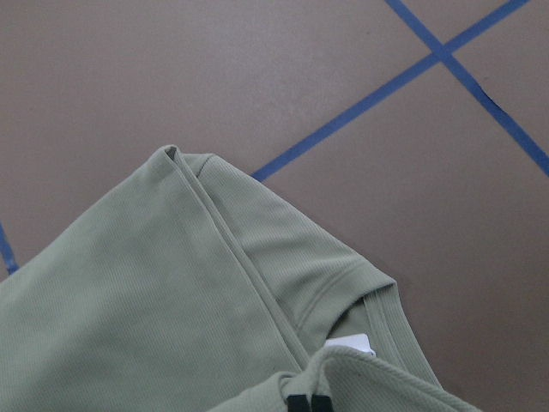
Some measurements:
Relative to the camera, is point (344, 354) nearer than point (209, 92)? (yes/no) Yes
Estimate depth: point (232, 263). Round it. Roughly 12 in
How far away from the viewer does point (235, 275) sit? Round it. Roughly 12 in
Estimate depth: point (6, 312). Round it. Roughly 13 in
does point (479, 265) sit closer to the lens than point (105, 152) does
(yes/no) Yes
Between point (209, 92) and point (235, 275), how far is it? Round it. Roughly 6 in
